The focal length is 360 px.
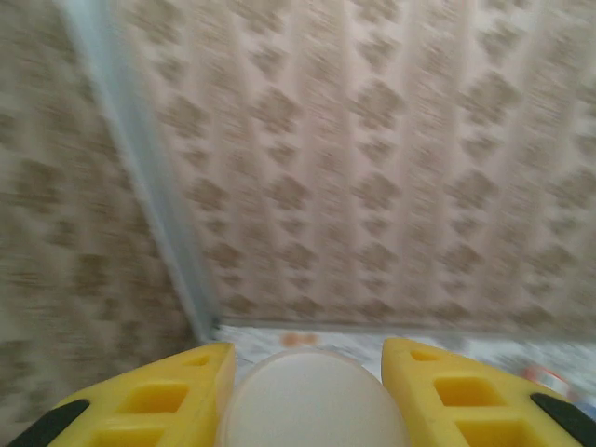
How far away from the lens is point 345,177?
0.563 meters

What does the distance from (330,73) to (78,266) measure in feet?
1.356

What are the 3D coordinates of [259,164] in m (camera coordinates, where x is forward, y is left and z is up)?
(0.573, 0.066, 0.094)

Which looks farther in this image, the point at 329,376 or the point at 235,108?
the point at 235,108

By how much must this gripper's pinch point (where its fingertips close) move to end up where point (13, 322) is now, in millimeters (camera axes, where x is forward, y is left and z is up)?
(287, 307, -70)

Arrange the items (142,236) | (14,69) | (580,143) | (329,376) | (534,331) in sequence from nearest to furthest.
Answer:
(329,376) → (14,69) → (580,143) → (142,236) → (534,331)

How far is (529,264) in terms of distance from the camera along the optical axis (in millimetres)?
600

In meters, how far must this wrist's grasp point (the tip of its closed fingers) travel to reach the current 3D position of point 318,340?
0.642

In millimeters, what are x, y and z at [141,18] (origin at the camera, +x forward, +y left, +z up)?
(473, 211, 271)

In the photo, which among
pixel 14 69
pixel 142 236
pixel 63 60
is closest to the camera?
pixel 14 69

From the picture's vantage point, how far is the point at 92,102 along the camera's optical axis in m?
0.487

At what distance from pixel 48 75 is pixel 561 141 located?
25.50 inches

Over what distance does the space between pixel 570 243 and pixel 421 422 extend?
25.33 inches

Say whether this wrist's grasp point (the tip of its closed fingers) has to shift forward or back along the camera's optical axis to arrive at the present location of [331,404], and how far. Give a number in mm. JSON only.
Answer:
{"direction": "back", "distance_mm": 21}

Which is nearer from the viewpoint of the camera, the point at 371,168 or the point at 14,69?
the point at 14,69

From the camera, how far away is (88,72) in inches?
18.79

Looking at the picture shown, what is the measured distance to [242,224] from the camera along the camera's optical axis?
2.128 feet

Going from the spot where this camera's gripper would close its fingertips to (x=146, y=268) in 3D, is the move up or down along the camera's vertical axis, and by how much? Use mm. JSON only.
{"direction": "down", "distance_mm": 41}

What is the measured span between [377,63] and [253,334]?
21.39 inches

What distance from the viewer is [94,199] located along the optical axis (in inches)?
19.35

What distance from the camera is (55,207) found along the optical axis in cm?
43.0

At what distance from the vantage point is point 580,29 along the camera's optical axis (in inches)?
16.01

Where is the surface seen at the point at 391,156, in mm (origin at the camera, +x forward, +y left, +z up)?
(531, -132, 98)

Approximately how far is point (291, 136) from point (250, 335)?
41.6 cm

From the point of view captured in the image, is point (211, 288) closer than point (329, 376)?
No

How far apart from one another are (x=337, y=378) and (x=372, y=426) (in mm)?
12

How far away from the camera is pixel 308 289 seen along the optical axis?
71.6 centimetres
